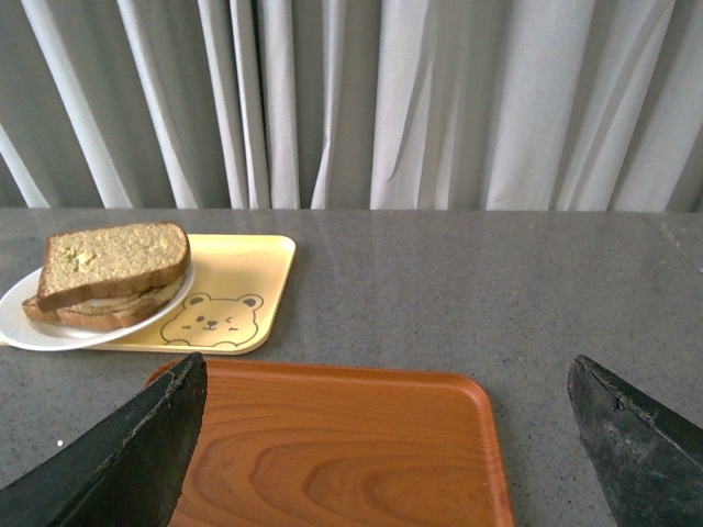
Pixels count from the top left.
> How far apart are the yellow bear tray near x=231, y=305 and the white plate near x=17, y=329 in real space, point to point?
Around 21.7 cm, point to point.
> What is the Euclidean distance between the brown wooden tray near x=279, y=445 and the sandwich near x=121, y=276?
It comes to 23.9 cm.
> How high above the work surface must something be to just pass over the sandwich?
It reaches 8.4 cm.
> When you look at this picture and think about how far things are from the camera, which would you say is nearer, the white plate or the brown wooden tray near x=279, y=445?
The brown wooden tray is closest.
